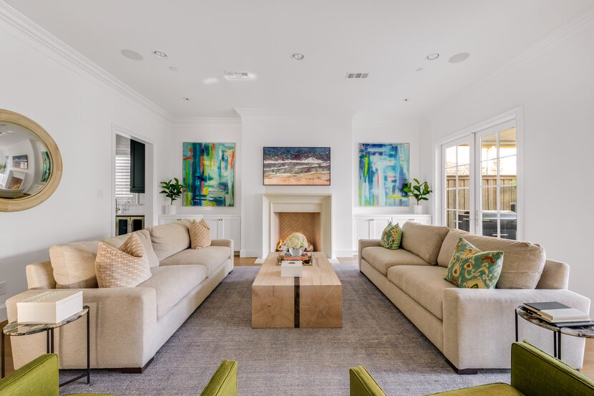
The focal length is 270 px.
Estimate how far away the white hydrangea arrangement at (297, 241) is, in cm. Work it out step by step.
Edge pixels: (283, 242), (308, 242)
Physical span ~ 30.0 cm
Span in pixels = 308 - 283 = 25 px
Depth = focal length * physical span / span in pixels = 270 * 30.0 / 25 = 324.0 cm
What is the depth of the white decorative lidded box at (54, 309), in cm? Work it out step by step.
Edge pixels: (16, 306), (83, 305)
Physical span ~ 36.4 cm
Span in pixels = sqrt((83 - 16)**2 + (306 - 305)**2) = 67 px
Depth = focal length * physical span / span in pixels = 270 * 36.4 / 67 = 146.7 cm
